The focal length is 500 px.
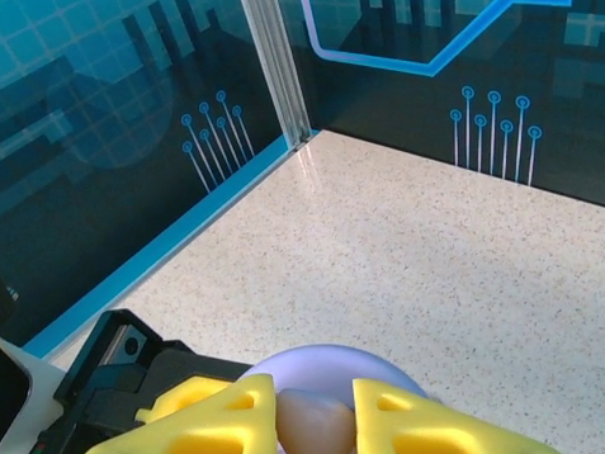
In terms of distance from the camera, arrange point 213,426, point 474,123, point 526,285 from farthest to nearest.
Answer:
point 474,123, point 526,285, point 213,426

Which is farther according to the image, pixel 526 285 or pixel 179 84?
pixel 179 84

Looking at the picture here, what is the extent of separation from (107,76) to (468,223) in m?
0.520

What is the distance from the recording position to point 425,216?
680mm

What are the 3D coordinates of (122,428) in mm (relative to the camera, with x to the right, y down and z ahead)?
(-48, 53, 133)

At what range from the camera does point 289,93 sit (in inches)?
34.66

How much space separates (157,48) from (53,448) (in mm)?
665

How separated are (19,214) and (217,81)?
1.152 ft

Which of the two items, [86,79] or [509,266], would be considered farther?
[86,79]

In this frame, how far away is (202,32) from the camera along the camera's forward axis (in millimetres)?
745

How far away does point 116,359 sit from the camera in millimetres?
163

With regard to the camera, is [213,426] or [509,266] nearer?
[213,426]

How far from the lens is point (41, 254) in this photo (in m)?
0.678

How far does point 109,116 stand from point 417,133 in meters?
0.449

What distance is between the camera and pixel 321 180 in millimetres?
793

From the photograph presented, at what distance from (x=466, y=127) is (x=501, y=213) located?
0.434 ft

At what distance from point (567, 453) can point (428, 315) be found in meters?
0.189

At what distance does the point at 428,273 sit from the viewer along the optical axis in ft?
1.991

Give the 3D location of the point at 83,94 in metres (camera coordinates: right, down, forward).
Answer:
(-0.287, -0.174, 0.649)

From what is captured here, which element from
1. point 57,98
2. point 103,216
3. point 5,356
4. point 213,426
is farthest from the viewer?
point 103,216

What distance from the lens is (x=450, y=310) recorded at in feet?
1.843

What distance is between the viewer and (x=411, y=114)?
740mm

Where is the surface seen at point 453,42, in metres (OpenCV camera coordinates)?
(0.192, -0.234, 0.622)
